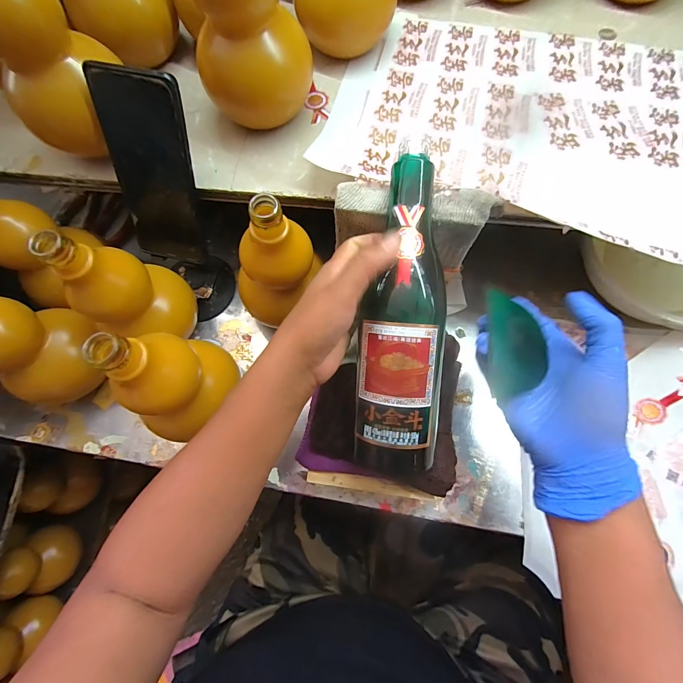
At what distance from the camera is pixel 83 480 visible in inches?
23.70

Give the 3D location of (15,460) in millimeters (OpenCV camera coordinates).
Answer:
(-465, 169, 480)

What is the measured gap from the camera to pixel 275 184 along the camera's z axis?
32.2 cm

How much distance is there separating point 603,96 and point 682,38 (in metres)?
0.124

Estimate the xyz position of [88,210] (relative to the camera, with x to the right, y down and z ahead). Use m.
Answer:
(-0.371, -0.193, 0.489)

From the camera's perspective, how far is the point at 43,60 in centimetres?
26.4

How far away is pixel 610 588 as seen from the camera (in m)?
0.220

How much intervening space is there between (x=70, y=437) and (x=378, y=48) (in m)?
0.550

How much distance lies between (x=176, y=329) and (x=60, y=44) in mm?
252

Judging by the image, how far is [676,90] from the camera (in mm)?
332

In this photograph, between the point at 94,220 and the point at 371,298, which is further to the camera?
the point at 94,220

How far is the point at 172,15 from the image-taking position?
0.338 metres

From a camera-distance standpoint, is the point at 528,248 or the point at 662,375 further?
the point at 528,248

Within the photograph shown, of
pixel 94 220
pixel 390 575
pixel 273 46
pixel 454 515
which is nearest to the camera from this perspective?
pixel 273 46

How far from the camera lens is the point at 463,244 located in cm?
30.2

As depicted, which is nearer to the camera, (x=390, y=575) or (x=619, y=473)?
(x=619, y=473)

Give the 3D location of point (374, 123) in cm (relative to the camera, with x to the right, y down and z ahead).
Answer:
(3.3, -22.0, 33.7)

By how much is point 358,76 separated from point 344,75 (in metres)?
0.015

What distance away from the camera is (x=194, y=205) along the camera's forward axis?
322 mm

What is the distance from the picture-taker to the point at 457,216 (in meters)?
0.276

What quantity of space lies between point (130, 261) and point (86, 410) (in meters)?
0.202

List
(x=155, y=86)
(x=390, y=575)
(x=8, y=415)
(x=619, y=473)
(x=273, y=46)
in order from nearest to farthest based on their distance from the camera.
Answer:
(x=619, y=473)
(x=155, y=86)
(x=273, y=46)
(x=8, y=415)
(x=390, y=575)

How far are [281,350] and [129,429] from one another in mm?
252
